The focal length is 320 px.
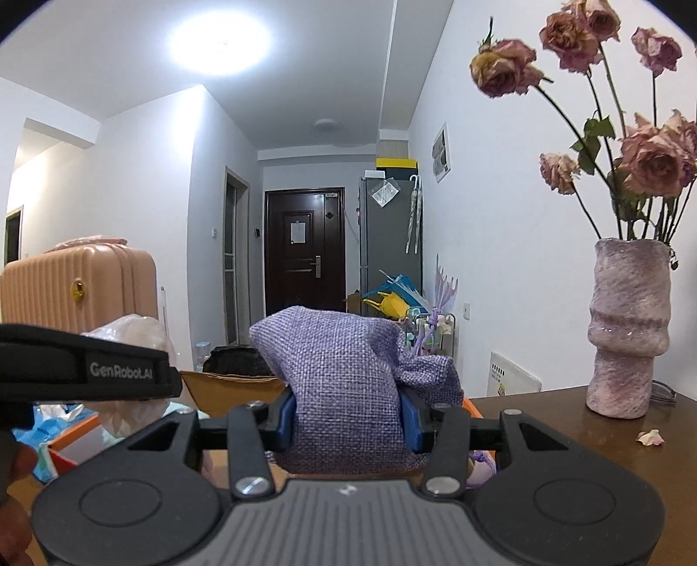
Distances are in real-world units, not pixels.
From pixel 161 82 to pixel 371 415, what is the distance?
3.277 metres

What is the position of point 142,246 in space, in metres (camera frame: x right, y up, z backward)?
(-1.799, 0.588, -2.364)

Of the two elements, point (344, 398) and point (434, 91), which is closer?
point (344, 398)

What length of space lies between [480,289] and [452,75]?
1.318 m

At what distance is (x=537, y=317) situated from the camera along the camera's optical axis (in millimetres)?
937

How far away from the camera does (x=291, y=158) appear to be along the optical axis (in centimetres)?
418.4

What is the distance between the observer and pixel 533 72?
0.642 ft

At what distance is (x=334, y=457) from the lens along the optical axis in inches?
4.36

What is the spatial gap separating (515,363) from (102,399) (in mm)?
1248

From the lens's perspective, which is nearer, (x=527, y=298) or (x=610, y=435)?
(x=610, y=435)

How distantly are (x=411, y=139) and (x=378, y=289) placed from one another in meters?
1.714

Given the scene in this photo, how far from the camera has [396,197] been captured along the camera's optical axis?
9.055ft

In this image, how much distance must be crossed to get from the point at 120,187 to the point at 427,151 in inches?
109.00

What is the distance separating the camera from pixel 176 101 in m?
2.201

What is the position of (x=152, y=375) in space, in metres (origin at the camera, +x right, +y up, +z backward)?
(-0.075, -0.023, -0.105)

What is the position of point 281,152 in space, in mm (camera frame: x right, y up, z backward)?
(-969, 2292, -4115)

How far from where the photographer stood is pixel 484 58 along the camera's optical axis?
0.631 feet

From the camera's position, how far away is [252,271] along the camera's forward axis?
4.056 m

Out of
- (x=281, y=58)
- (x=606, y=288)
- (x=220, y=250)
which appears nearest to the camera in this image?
(x=606, y=288)

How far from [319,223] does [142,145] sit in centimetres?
267.5

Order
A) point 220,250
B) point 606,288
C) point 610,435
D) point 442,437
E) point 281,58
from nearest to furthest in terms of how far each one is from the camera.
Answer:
point 442,437 → point 610,435 → point 606,288 → point 281,58 → point 220,250

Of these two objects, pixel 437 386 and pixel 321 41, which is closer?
pixel 437 386

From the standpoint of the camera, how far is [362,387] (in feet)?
0.388
